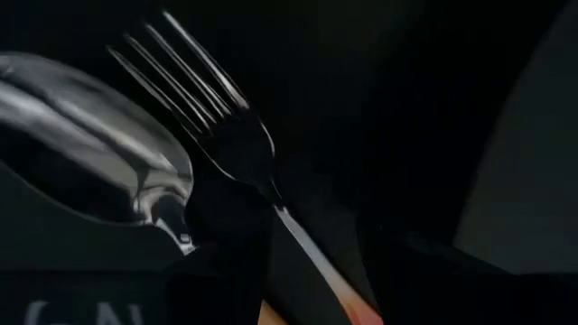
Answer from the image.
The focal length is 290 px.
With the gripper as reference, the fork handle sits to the right.
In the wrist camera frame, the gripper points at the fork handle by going down.
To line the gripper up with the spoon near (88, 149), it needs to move 71 millimetres to the left.
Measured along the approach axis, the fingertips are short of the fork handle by 8 millimetres.
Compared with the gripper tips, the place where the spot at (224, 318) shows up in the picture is lower.
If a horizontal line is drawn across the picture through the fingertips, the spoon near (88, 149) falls above it.
